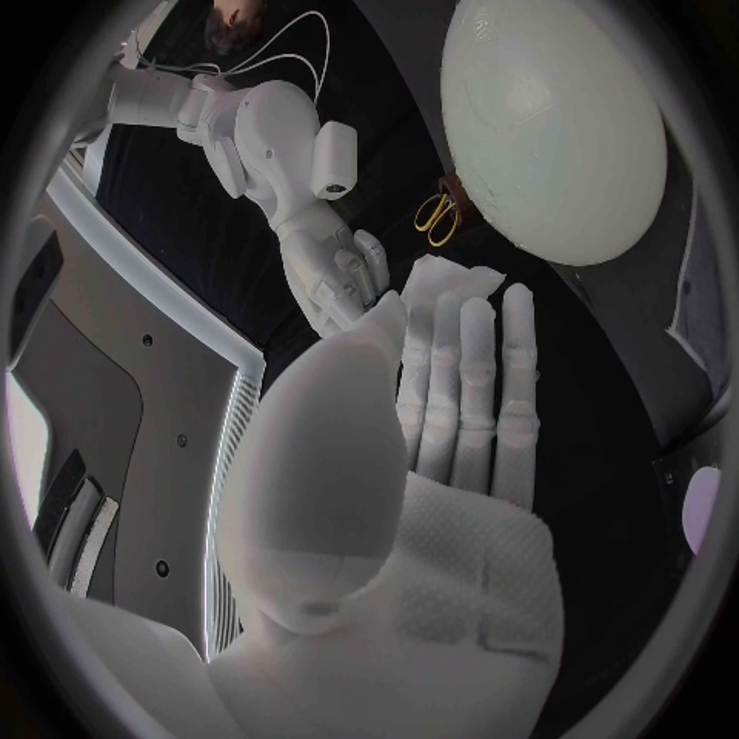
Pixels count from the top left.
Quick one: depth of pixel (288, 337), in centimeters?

Somewhere near 153 cm.

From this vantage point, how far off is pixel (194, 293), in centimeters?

Around 124 cm.

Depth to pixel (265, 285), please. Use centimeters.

It's roughly 126 cm from the lens.

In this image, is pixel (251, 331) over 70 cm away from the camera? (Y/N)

Y

